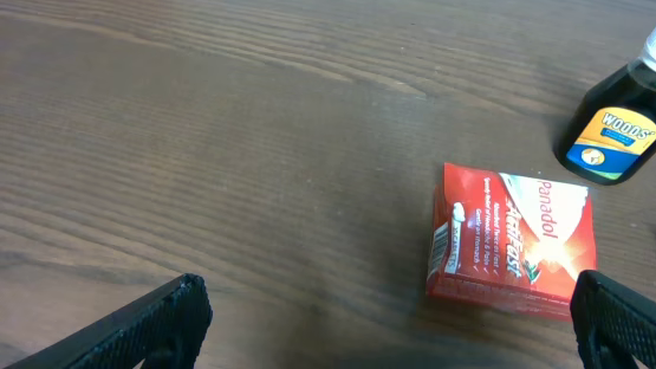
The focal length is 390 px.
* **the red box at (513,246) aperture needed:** 0.083 m.
